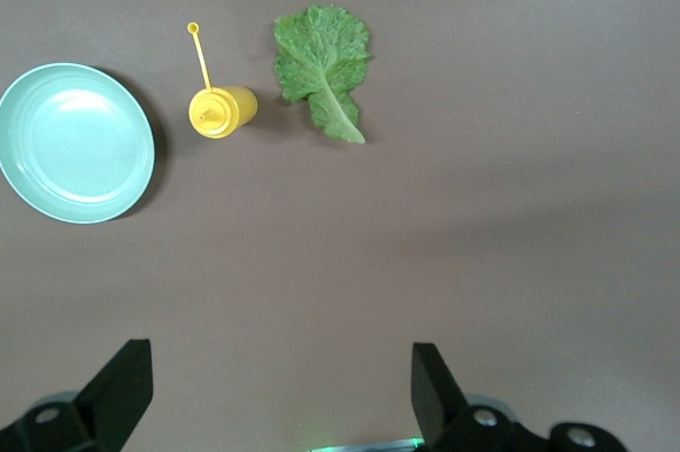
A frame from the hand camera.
[request] how far to the green lettuce leaf at <324, 56> from the fingertips
[reply] 417 millimeters
[request] What side-to-side motion aligns the claw with the yellow squeeze bottle at <222, 109>?
[reply] 72 millimeters to the left
[request] Work out whether, in its camera frame, the gripper shifts up or down to point straight at the yellow squeeze bottle at <222, 109>.
[reply] Up
[request] Distance from the jaw tips to the yellow squeeze bottle at <222, 109> along the approach axis?
[reply] 256 millimeters
